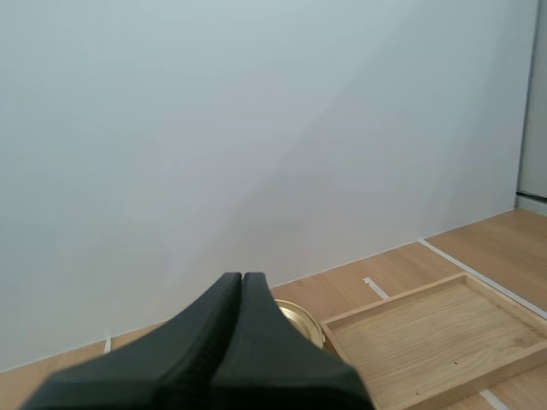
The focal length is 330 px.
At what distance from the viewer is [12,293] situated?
0.482 metres

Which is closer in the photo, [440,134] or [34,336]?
[34,336]

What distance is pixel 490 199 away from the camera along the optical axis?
0.782 m

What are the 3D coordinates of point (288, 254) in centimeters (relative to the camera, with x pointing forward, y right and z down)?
(63.2, 1.7, 9.5)

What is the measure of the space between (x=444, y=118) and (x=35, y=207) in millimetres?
718

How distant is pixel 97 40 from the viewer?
1.359 feet

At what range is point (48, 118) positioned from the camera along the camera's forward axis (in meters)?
0.425

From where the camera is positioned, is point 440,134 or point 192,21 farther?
point 440,134

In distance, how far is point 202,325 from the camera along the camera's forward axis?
0.075m

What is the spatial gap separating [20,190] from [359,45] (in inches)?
21.53

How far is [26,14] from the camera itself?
382mm

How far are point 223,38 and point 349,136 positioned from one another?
0.872 ft

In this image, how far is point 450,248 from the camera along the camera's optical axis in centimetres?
57.5

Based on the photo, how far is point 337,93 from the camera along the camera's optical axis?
21.97 inches

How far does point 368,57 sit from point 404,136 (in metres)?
0.168

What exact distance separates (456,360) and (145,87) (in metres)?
0.523

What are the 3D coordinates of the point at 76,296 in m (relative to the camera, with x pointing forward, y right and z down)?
(0.517, -0.319, 0.146)

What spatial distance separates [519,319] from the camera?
1.358ft

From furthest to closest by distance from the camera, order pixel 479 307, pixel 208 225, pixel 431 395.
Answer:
1. pixel 208 225
2. pixel 479 307
3. pixel 431 395

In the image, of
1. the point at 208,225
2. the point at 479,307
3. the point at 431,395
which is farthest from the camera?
the point at 208,225

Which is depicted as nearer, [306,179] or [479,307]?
[479,307]

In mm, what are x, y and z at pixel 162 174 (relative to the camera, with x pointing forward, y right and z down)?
(501, -176, -44)

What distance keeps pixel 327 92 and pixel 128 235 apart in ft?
1.292
